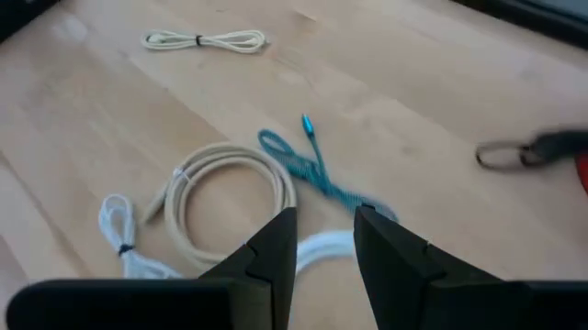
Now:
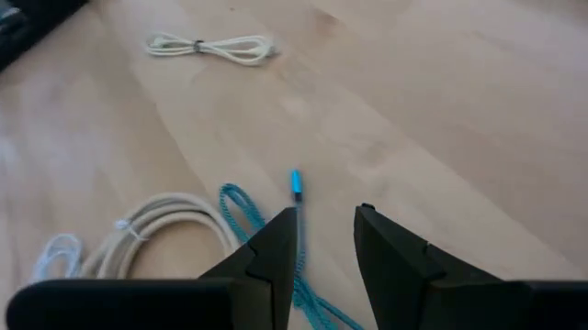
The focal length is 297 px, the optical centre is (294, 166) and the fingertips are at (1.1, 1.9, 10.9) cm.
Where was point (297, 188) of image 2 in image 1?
[310, 127]
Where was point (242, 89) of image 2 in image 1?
[246, 70]
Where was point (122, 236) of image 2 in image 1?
[178, 182]
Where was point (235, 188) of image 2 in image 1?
[269, 131]
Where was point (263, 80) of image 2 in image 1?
[261, 63]
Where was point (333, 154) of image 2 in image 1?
[329, 106]
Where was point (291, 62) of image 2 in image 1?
[282, 50]
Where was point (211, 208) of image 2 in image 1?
[254, 148]
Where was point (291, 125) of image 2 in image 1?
[293, 91]
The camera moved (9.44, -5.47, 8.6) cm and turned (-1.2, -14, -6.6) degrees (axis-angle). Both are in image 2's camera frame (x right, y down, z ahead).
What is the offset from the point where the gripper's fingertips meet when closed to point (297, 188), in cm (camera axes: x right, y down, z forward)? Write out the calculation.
Match in image 1: (310, 127)
Lens distortion: small
Without the rotation = (310, 127) rotated by (1.2, 14, 6.6) degrees = (390, 125)
Parallax in x = 390 - 297 = 93 px
Pixels from centre = 390 - 294 = 96 px
Depth = (focal length · move right - pixels from centre · move ahead) / parallax = (297 · 9.44 - 96 · 8.6) / 93 = (2803.68 - 825.6) / 93 = 1978.08 / 93 = 21.3 cm
Right of the camera = (x - centre x) · depth / focal length = (297 - 294) · 21.3 / 297 = 0.2 cm
Down from the camera = (y - centre y) · depth / focal length = (188 - 166) · 21.3 / 297 = 1.6 cm
Offset = (right, down, depth) - fingertips = (0.2, 1.6, 21.3) - (1.1, 1.9, 10.9) = (-0.9, -0.3, 10.4) cm
Would closing now pinch that exact spot? no
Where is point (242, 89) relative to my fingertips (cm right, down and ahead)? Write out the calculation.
Match in image 1: (246, 70)
Lens distortion: small
Without the rotation = (246, 70) rotated by (1.2, 14, 6.6) degrees = (331, 63)
Parallax in x = 331 - 242 = 89 px
Pixels from centre = 331 - 294 = 37 px
Depth = (focal length · move right - pixels from centre · move ahead) / parallax = (297 · 9.44 - 37 · 8.6) / 89 = (2803.68 - 318.2) / 89 = 2485.48 / 89 = 27.9 cm
Right of the camera = (x - centre x) · depth / focal length = (242 - 294) · 27.9 / 297 = -4.9 cm
Down from the camera = (y - centre y) · depth / focal length = (89 - 166) · 27.9 / 297 = -7.2 cm
Offset = (right, down, depth) - fingertips = (-4.9, -7.2, 27.9) - (1.1, 1.9, 10.9) = (-6.0, -9.1, 17.0) cm
Would closing now pinch that exact spot? no
